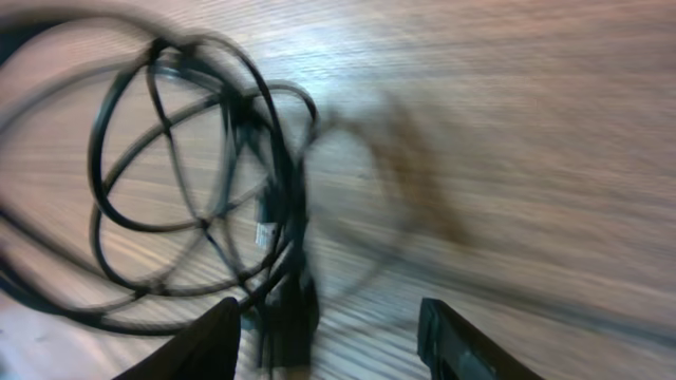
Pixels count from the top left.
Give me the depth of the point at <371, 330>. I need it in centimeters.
Roughly 15.9 cm.
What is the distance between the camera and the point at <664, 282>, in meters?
Roughly 0.102 m.
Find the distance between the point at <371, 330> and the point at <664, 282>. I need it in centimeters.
Roughly 10.7 cm.
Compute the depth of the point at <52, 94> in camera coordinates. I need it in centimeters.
Roughly 37.1 cm.
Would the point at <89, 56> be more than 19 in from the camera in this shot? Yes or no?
No.
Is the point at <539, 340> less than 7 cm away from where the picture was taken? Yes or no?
No.
